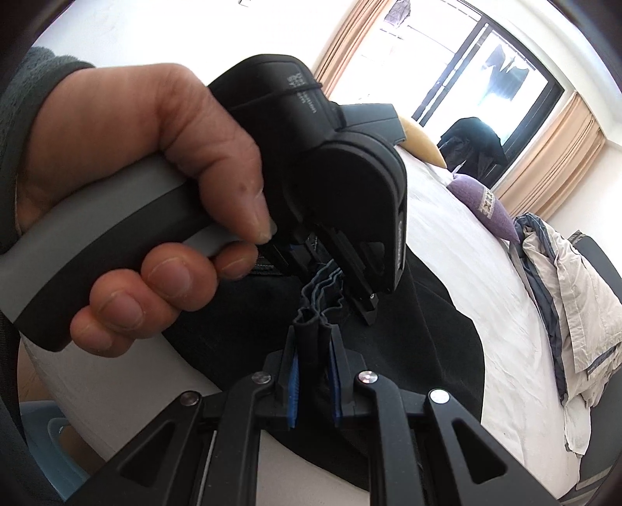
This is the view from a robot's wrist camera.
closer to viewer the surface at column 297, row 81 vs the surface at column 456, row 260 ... the surface at column 297, row 81
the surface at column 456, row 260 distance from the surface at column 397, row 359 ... 32.6 cm
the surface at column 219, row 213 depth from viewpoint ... 7.3 cm
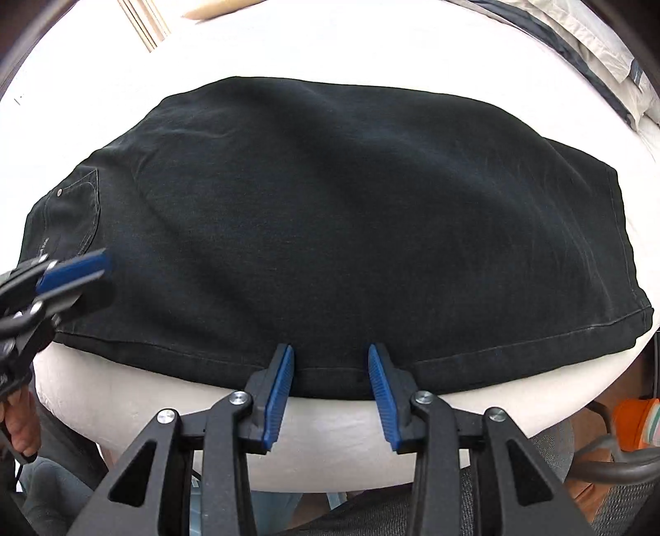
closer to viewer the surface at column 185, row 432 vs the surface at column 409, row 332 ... the surface at column 185, row 432
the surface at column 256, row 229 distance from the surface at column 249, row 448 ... 10.5 cm
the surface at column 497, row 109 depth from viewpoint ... 15.5 cm
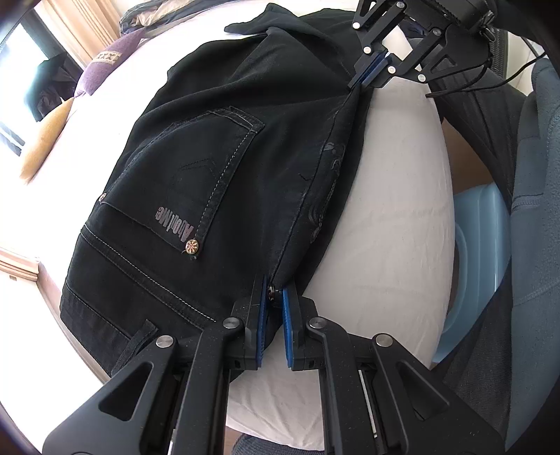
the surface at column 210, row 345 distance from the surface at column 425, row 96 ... 27.1 cm
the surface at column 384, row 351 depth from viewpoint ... 6.0 cm
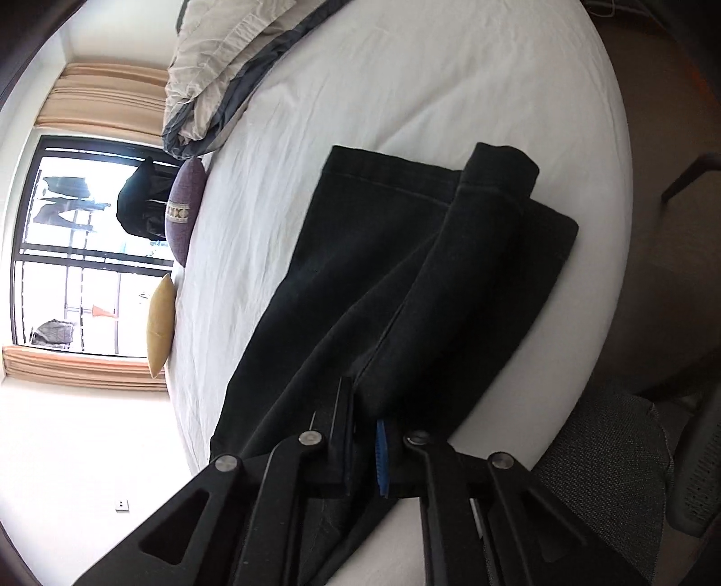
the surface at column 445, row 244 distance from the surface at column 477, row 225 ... 1.5 cm
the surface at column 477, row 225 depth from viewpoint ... 9.7 cm
